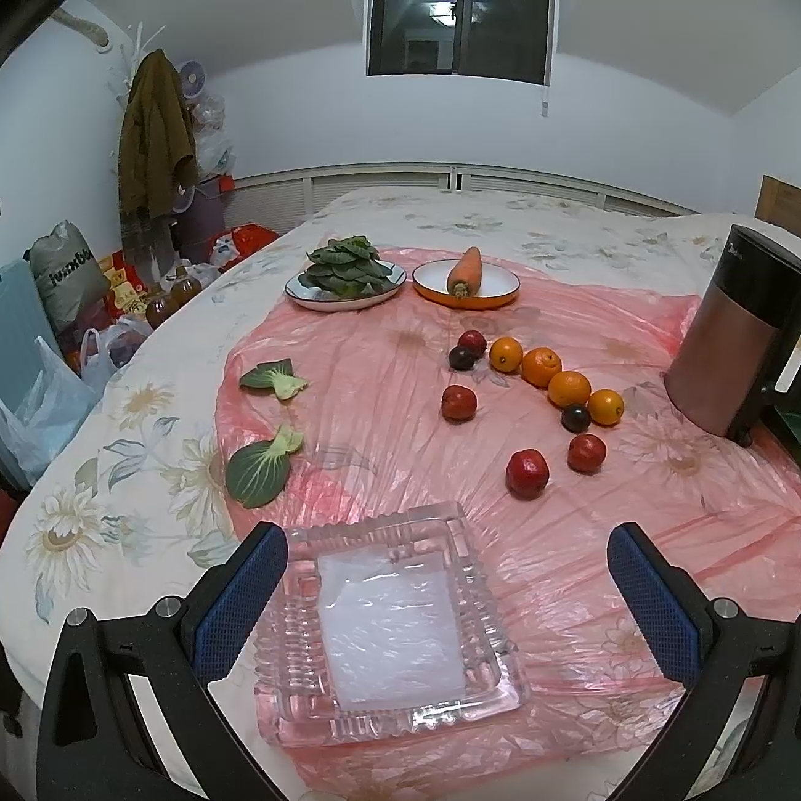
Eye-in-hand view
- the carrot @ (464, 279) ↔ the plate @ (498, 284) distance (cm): 9.9
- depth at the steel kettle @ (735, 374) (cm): 33.6
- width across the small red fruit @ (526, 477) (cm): 3.4
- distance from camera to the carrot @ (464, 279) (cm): 51.3
